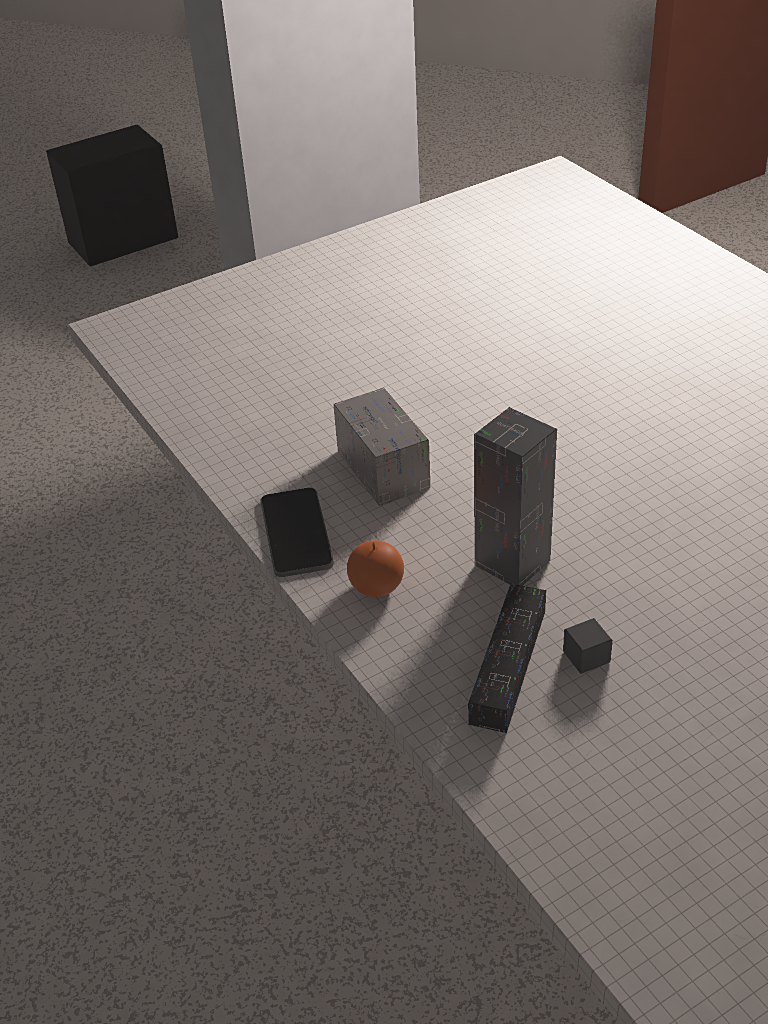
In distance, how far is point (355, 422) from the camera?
1.620 meters

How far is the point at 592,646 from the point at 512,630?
0.090m

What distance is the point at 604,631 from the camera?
4.522ft

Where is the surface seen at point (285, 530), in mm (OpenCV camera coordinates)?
(-125, 23, 1577)

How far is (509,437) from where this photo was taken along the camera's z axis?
138.1 centimetres

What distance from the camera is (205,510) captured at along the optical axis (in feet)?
8.514

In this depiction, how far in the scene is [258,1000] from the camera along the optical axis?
1.778 m

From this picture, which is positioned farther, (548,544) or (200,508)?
(200,508)

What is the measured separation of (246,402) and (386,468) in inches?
12.54

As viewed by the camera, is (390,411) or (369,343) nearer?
(390,411)

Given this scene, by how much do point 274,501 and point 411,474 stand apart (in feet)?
0.598

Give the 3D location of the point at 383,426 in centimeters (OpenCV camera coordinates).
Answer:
(-0.1, -11.1, 161.0)

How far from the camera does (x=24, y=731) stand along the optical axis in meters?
2.172

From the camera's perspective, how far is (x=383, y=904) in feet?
6.178

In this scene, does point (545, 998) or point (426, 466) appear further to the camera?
point (545, 998)

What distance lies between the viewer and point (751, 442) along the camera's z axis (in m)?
1.677

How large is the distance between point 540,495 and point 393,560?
7.39 inches

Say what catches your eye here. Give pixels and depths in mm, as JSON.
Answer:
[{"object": "block", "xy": [587, 645], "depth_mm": 1364}, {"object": "phone", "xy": [296, 532], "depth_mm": 1574}]
